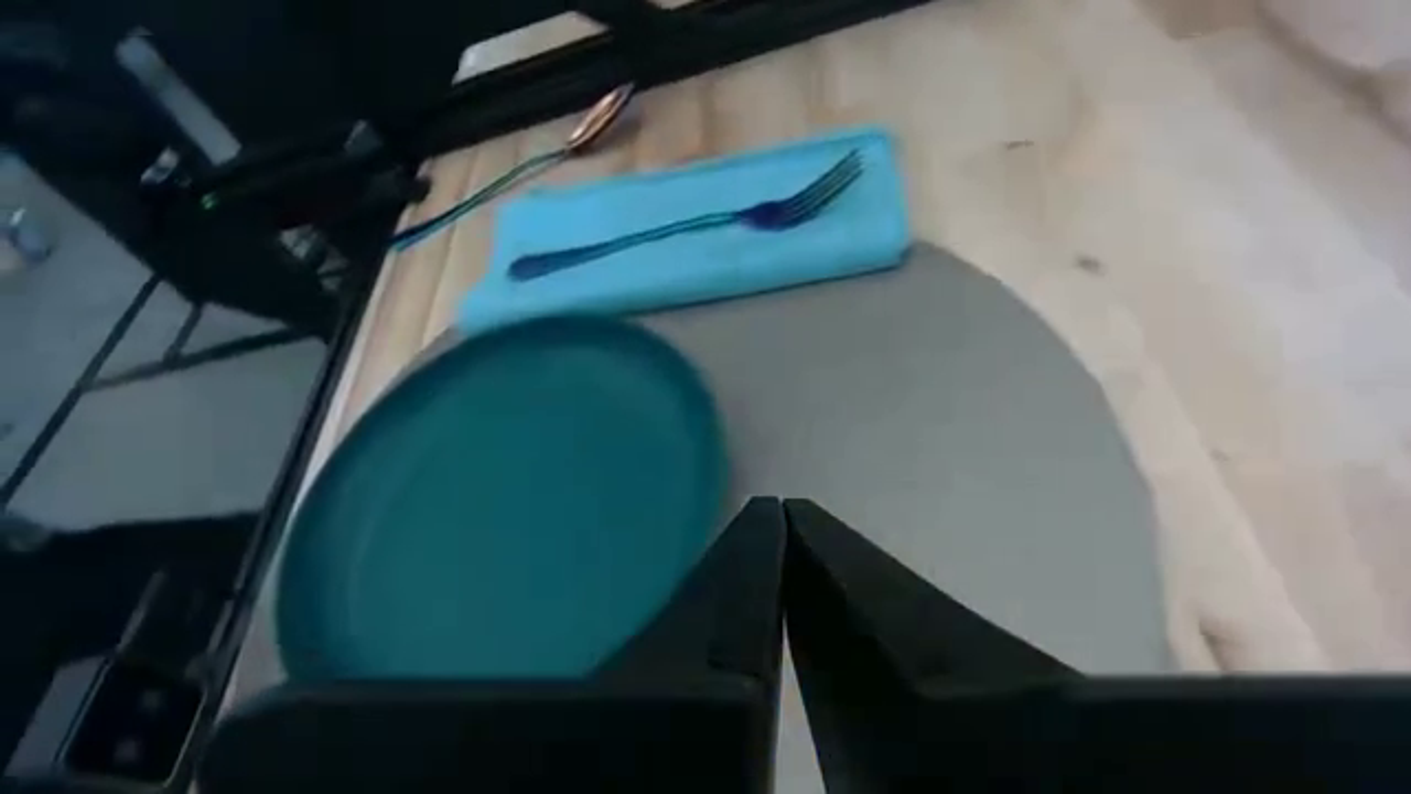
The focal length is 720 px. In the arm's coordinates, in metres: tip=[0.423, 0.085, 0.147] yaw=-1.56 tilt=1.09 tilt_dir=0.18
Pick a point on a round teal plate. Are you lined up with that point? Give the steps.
Round teal plate: at (508, 526)
Where the gripper would land if lowered straight down: (890, 760)
Offset right in the picture ≈ -0.146 m
Offset up in the picture ≈ 0.103 m
Picture right, in the arm's axes = (cos(yaw), sin(yaw)) = (cos(-1.56), sin(-1.56)) = (0.011, -1.000)
Picture up, in the arm's axes = (-sin(yaw), cos(yaw)) = (1.000, 0.011)
Move = offset right * picture right + offset up * picture up = -0.146 * (0.011, -1.000) + 0.103 * (1.000, 0.011) = (0.101, 0.147) m
Goal = tip + move = (0.423, 0.085) + (0.101, 0.147) = (0.524, 0.232) m
Distance to move = sqrt(0.101^2 + 0.147^2) = 0.178 m
Lined up (within 0.02 m)? 0.178 >= 0.02, so no
